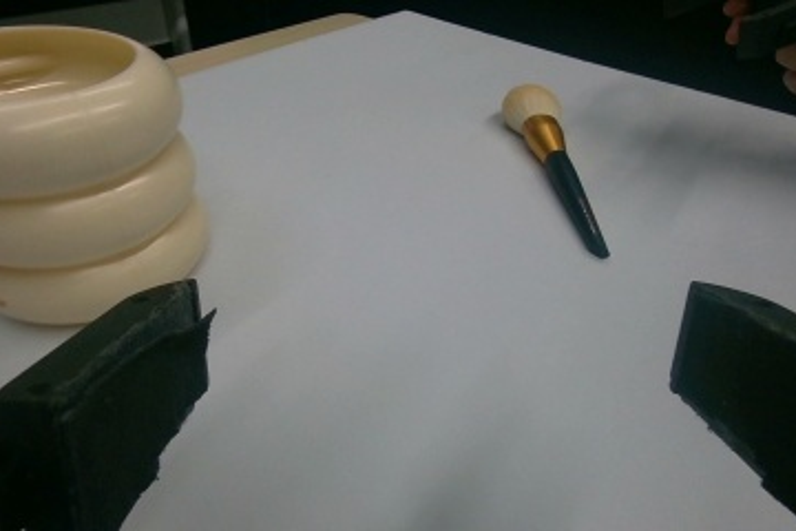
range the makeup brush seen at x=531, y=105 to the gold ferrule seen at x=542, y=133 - 1.3 inches
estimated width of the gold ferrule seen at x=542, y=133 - 1.1 inches
